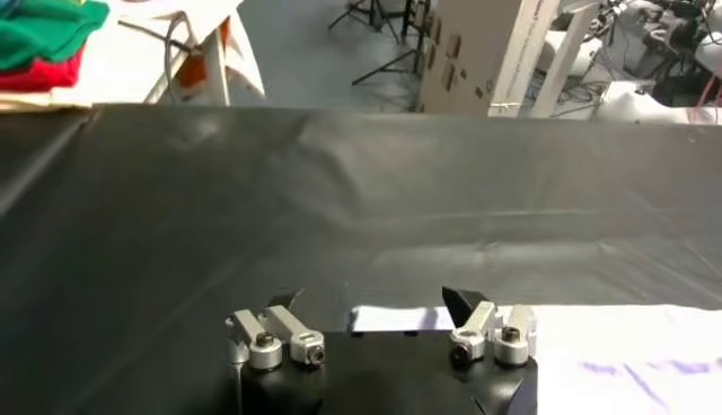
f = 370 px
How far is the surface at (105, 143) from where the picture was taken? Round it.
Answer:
That's 0.33 metres.
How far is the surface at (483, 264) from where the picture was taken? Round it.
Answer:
That's 0.27 metres.
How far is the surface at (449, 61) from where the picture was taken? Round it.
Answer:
That's 1.49 metres.
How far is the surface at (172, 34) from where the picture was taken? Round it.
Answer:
That's 0.54 metres.
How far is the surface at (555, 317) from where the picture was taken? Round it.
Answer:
That's 0.24 metres.
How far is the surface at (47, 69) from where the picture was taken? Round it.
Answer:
That's 0.35 metres.
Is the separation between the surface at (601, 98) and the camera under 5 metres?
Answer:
Yes.
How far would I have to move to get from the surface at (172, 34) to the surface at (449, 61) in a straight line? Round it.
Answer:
Close to 1.20 metres.
